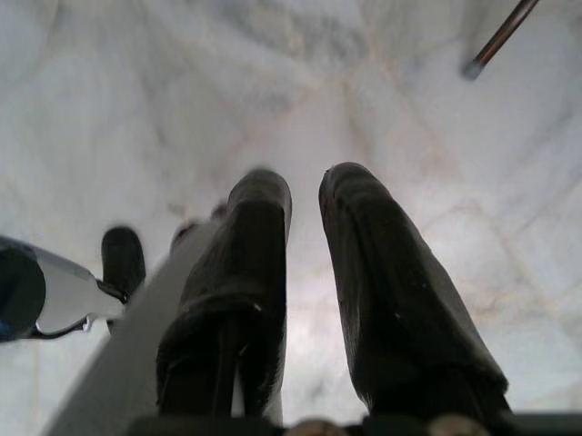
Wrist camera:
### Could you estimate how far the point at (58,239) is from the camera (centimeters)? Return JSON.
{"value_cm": 65.8}

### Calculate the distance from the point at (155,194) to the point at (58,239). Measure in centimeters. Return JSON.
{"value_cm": 19.6}

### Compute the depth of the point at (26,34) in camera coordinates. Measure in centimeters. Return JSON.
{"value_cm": 61.9}

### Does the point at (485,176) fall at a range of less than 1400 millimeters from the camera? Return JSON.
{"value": true}

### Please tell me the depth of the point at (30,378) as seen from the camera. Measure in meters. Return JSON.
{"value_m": 0.691}

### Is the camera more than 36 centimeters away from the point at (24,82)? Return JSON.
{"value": true}

